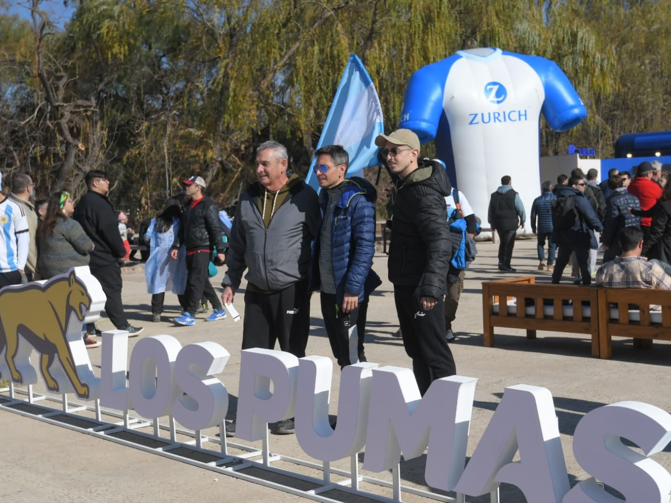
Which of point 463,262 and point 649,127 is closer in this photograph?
point 463,262

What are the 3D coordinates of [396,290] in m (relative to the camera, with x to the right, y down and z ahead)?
(0.34, 0.22, 4.91)

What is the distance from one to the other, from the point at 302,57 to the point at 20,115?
370 inches

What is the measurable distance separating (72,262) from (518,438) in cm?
592

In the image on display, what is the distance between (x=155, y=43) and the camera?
25.9 meters

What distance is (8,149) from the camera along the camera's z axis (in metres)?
25.0

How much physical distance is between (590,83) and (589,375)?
20144 millimetres

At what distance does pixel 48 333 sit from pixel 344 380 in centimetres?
251

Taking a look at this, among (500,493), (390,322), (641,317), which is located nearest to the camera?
(500,493)

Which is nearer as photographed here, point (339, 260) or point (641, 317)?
point (339, 260)

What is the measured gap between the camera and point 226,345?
27.9 ft

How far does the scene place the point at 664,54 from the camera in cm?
3106

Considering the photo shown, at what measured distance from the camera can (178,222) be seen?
10055mm

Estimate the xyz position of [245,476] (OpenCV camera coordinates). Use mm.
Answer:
(-452, 1135, 4430)

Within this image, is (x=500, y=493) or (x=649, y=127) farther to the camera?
(x=649, y=127)

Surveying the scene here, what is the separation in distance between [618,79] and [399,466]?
24696 mm

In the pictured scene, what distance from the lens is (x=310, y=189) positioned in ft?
18.0

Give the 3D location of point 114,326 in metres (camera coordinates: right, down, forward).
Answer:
(-2.50, 0.85, 9.92)

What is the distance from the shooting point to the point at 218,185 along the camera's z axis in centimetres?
2548

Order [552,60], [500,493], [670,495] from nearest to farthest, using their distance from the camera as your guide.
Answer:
[670,495] → [500,493] → [552,60]

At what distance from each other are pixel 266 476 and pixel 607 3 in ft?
93.3

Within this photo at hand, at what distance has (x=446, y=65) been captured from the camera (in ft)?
57.9

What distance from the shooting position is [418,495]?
407 cm
